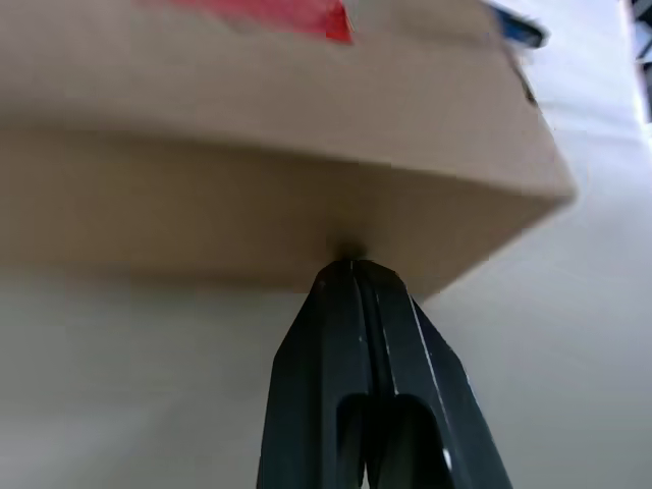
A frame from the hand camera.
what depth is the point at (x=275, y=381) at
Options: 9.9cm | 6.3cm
6.3cm
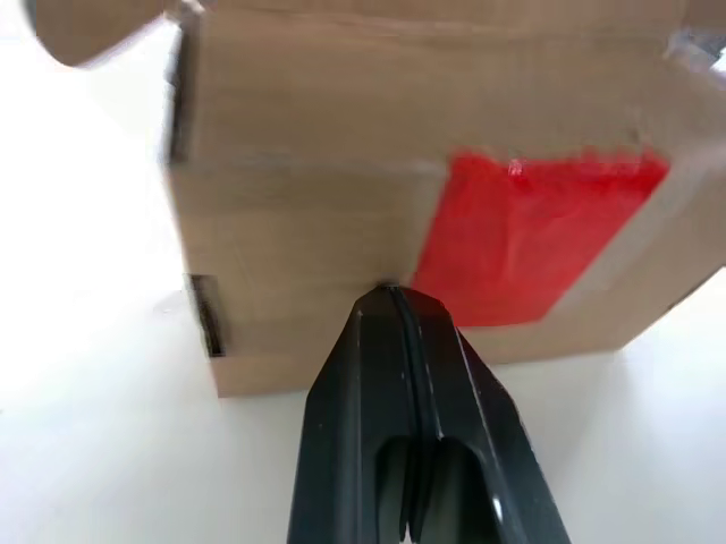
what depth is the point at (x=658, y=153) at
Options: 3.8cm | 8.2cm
8.2cm
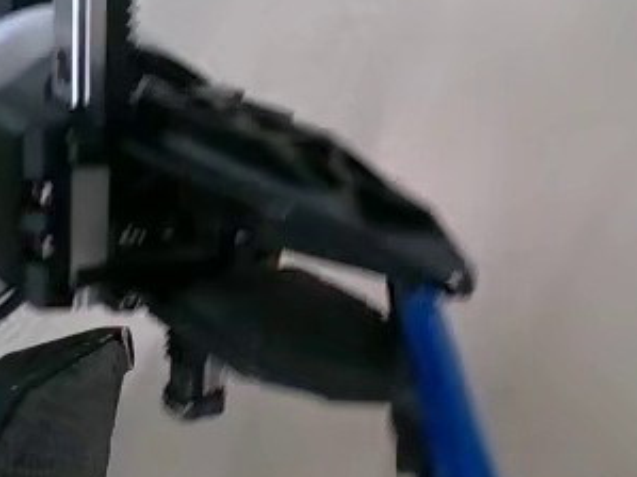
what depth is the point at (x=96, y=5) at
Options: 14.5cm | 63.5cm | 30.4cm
14.5cm
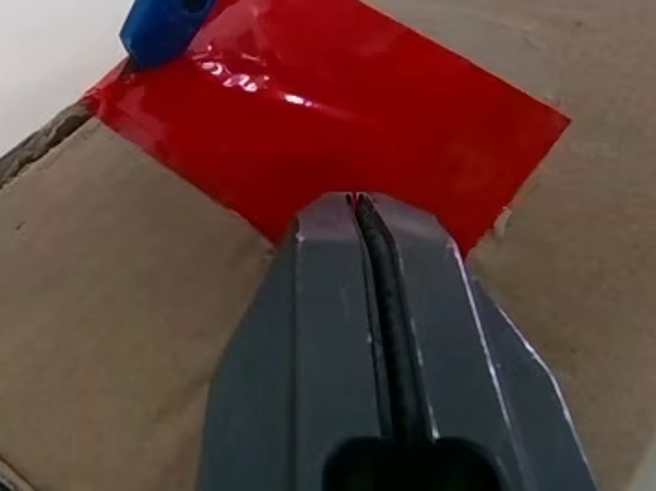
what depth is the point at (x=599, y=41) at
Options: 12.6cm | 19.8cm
12.6cm
